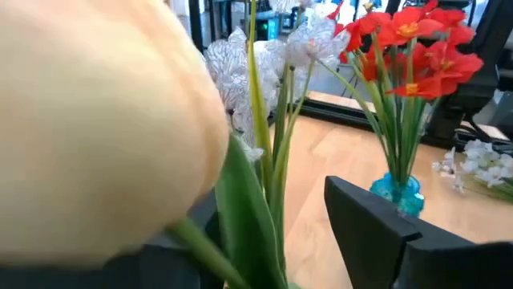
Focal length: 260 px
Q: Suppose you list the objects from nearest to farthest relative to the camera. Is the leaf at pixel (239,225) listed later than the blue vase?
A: No
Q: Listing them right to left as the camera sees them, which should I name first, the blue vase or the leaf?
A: The blue vase
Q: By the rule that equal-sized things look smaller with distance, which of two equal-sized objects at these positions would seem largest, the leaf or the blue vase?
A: The leaf
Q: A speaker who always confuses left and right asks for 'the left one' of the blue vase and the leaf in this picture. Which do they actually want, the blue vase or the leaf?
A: The blue vase
